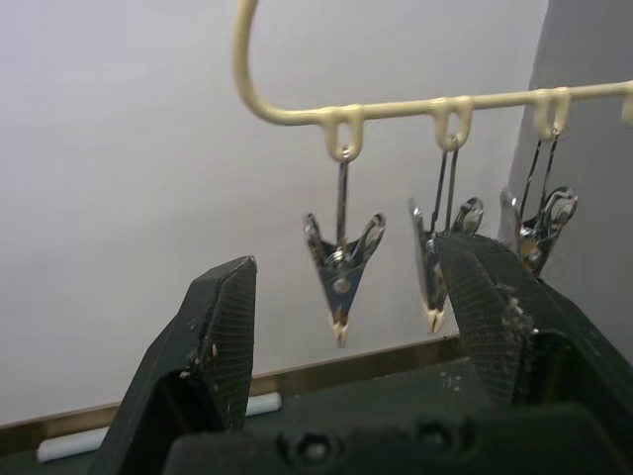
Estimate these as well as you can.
The point at column 48, row 451 has a depth from the camera of 0.894 meters.
Seen from the camera, the point at column 543, row 400 lies at a depth of 0.068 meters.
The point at column 253, row 456 has a depth from the camera of 0.052 meters.
distance from the point at column 48, row 451 to the point at column 543, row 400 is roughly 1.164 meters
The distance separating the point at column 218, row 349 and the point at column 253, row 456 is roughly 0.024 meters.
In the real scene, the point at column 512, row 325 and the point at column 491, row 379 are separated by 0.016 meters, point to point.
The camera depth at the point at column 512, row 325 is 0.066 meters.
From the lens, the point at column 218, row 349 is about 0.072 meters away.
